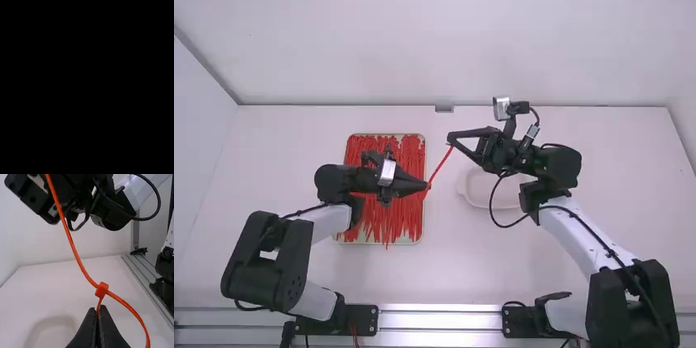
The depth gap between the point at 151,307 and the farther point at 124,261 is 36 cm.
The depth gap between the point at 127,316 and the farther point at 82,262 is 48 cm.
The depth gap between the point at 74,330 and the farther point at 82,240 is 51 cm.
